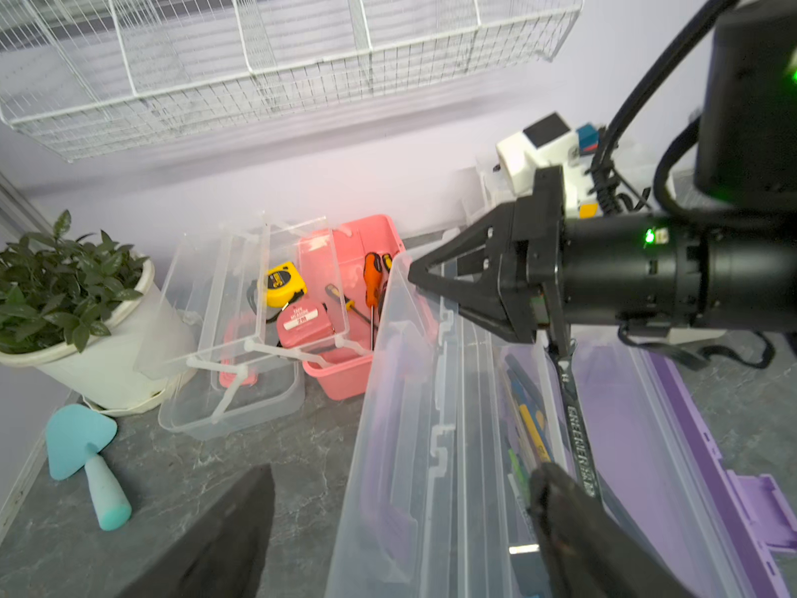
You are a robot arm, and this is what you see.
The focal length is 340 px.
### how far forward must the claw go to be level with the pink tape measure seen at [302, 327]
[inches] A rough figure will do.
10 inches

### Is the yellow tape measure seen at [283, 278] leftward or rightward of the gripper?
left

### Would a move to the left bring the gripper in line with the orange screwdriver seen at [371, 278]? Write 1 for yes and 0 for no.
1

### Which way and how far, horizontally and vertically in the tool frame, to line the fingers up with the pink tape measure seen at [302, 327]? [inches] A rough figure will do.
left 4 inches, down 5 inches

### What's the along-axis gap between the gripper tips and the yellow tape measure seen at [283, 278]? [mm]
335 millimetres

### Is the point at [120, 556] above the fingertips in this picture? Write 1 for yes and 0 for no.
0

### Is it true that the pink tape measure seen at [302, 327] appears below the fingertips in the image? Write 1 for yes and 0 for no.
0

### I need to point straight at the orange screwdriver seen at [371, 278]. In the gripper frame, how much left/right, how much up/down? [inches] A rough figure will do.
left 1 inch, down 5 inches

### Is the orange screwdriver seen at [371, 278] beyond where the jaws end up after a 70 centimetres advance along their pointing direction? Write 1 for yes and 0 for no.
0

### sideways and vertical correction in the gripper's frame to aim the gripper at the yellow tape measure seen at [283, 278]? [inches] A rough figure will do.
left 6 inches, down 4 inches

